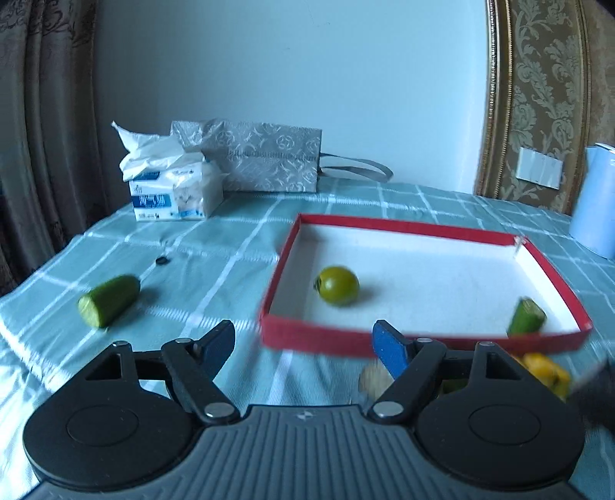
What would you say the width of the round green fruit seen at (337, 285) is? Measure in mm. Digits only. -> 39
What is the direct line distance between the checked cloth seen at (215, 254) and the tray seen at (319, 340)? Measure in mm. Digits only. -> 185
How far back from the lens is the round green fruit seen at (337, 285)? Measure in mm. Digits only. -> 234
